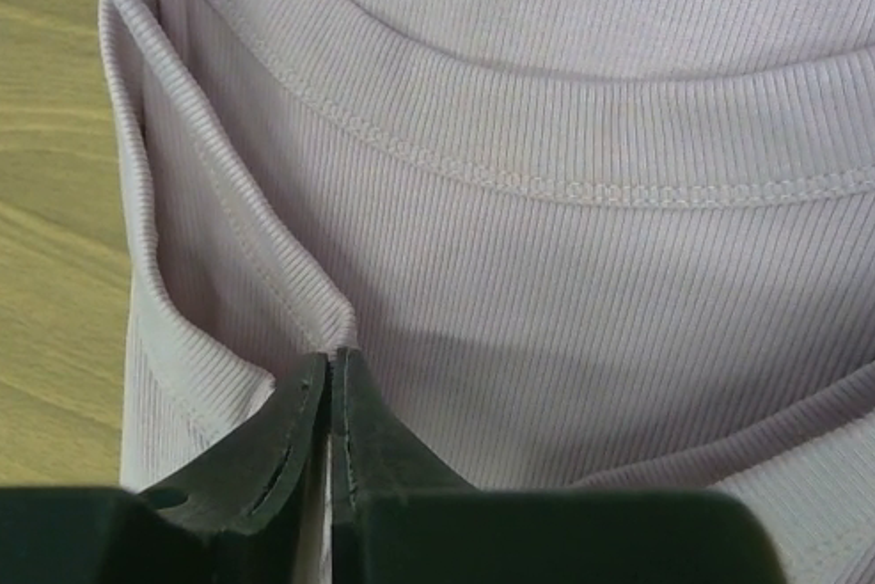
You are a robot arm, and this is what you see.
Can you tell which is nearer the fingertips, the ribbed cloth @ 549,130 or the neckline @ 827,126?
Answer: ribbed cloth
